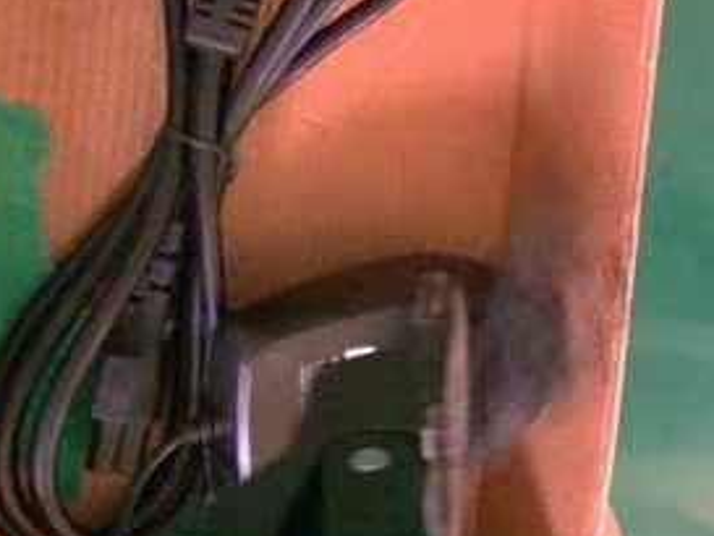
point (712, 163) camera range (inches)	53
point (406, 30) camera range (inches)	13
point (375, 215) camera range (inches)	13
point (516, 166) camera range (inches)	14
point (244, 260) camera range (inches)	12
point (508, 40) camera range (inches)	14
